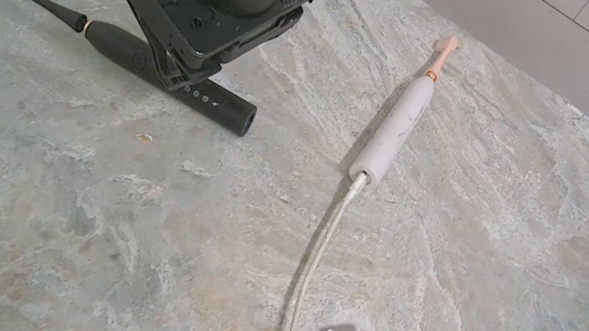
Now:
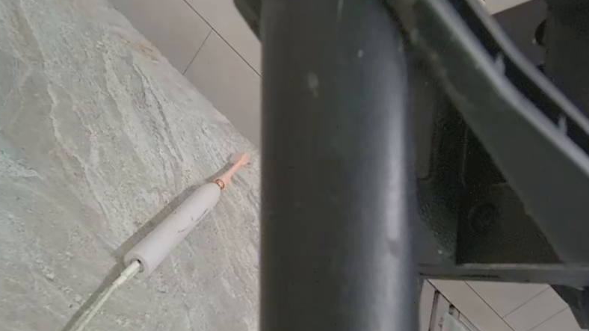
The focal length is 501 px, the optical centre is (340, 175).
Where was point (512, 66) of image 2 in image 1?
moved
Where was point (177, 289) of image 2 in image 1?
[407, 198]
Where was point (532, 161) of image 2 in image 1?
moved
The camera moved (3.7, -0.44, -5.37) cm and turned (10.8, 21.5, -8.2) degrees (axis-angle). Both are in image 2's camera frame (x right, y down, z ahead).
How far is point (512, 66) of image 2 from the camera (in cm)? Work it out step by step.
Match in image 1: it moved, so can't triangulate
Depth ≈ 8.7 cm
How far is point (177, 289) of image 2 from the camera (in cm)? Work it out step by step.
Match in image 1: (407, 198)
Lens distortion: small, but non-square pixels can throw off triangulation
Depth ≈ 42.6 cm
